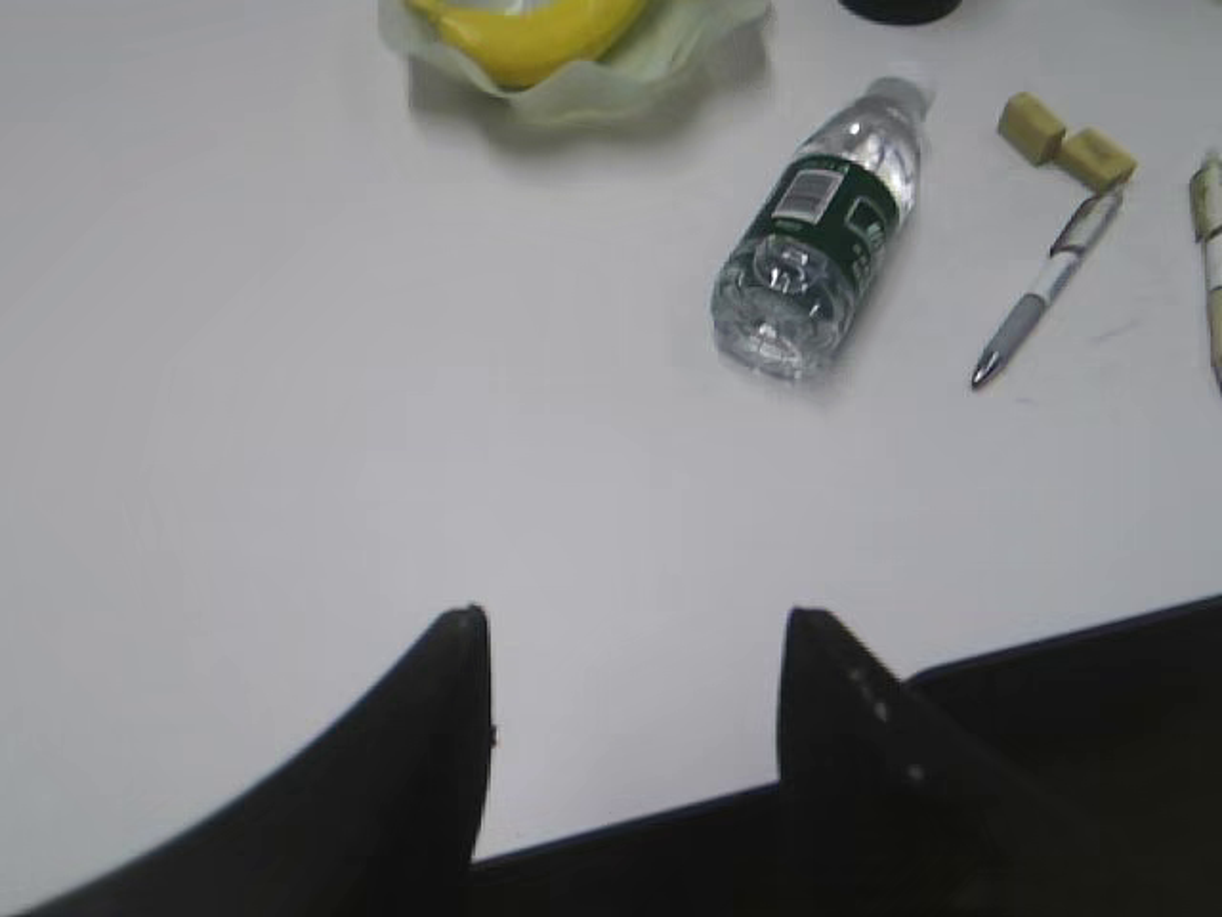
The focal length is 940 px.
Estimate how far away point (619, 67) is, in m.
0.525
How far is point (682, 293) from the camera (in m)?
0.439
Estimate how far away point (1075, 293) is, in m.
0.432
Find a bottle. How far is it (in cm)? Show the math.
Location: (818, 239)
Opposite edges: (770, 194), (888, 253)
Apparent size = √((888 − 770)² + (253 − 194)²) = 132 px
Real size ≈ 5.7 cm
Depth = focal length × real size / apparent size = 940 × 5.7 / 132 = 40.6 cm
